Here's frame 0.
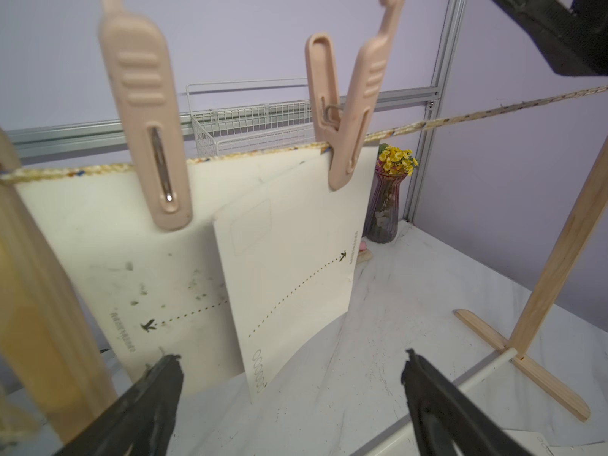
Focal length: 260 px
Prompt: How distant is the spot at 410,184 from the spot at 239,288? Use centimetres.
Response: About 91.3 centimetres

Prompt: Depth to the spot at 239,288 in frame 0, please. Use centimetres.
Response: About 10.9 centimetres

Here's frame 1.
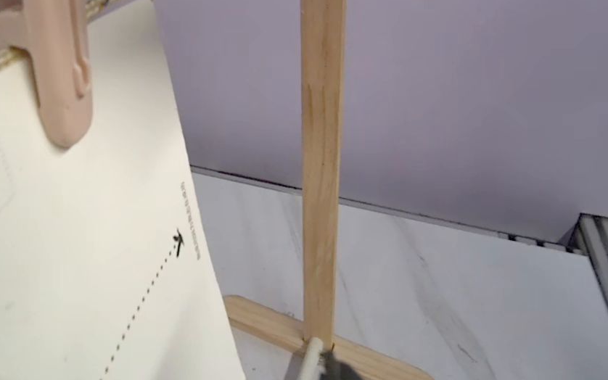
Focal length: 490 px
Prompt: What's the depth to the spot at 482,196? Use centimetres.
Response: About 76.2 centimetres

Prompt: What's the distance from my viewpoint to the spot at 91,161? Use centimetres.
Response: About 10.7 centimetres

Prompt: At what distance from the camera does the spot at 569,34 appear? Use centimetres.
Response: About 62.1 centimetres

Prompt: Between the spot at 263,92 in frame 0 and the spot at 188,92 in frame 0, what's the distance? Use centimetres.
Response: About 13.9 centimetres

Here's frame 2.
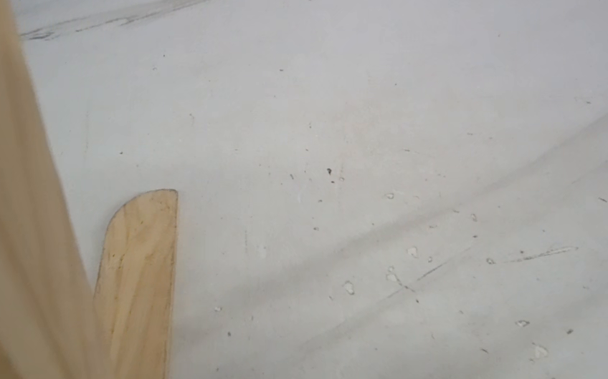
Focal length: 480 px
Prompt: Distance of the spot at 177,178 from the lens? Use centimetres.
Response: About 23.9 centimetres

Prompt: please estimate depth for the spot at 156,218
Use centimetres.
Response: About 21.4 centimetres

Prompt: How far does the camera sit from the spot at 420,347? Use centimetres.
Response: About 19.2 centimetres

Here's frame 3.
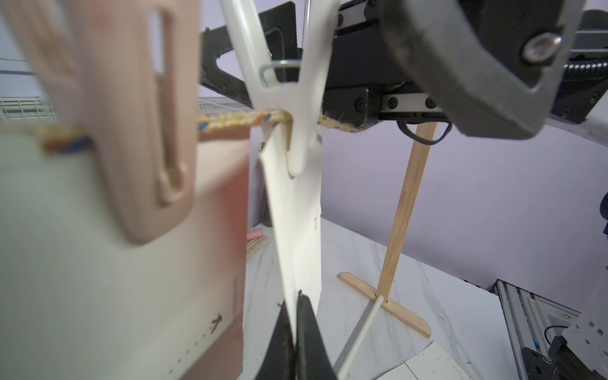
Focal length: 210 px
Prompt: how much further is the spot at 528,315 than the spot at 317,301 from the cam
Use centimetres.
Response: About 39.9 centimetres

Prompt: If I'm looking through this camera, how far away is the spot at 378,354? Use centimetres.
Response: About 42.9 centimetres

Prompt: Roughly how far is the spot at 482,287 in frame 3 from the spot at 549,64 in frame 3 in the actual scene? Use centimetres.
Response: About 84.8 centimetres

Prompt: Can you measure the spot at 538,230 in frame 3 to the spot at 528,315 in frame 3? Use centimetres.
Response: About 20.6 centimetres

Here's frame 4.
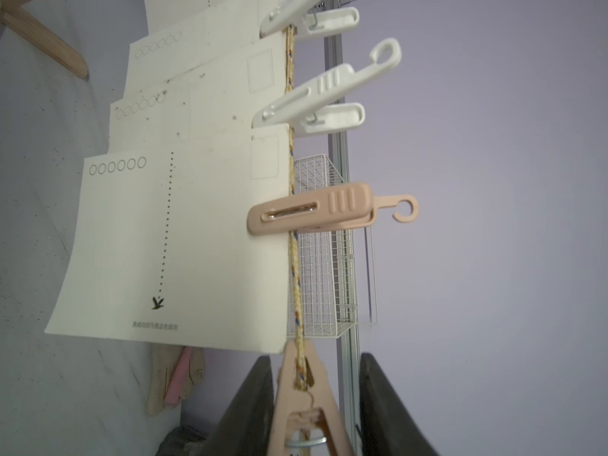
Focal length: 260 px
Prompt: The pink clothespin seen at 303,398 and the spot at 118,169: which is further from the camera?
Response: The spot at 118,169

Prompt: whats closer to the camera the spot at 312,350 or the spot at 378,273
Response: The spot at 312,350

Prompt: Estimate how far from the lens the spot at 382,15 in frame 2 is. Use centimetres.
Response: About 34.9 centimetres

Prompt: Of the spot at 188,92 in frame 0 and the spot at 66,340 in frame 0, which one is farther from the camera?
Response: The spot at 188,92 in frame 0

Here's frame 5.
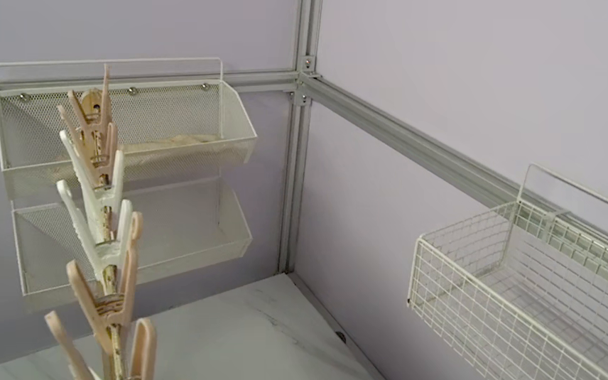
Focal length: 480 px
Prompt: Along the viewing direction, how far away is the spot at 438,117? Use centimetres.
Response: About 63.6 centimetres

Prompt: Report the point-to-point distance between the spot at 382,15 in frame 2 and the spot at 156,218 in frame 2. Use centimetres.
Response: About 22.1 centimetres

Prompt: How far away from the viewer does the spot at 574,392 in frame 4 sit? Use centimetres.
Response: About 38.0 centimetres

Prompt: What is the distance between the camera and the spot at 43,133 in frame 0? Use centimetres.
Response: About 34.9 centimetres

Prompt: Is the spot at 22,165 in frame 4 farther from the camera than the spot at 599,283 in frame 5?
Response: No

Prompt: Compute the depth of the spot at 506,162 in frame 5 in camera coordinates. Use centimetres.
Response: About 55.2 centimetres

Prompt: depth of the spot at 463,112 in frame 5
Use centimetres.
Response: About 59.8 centimetres

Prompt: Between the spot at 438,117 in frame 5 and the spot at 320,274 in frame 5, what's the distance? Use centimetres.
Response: About 43.6 centimetres

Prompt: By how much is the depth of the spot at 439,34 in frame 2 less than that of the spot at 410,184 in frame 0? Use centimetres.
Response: 57.8 centimetres

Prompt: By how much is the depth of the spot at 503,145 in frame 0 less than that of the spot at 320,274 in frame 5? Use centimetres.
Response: 29.1 centimetres

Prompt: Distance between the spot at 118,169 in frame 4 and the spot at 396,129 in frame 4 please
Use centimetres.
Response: About 52.5 centimetres

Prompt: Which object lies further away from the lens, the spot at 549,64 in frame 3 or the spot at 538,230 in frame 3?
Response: The spot at 538,230 in frame 3

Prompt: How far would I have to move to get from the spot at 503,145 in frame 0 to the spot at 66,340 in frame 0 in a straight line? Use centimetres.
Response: About 87.0 centimetres

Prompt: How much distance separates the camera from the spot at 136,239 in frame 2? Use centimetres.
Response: About 20.5 centimetres

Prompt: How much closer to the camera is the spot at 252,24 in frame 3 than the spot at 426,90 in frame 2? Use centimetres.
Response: 22.7 centimetres

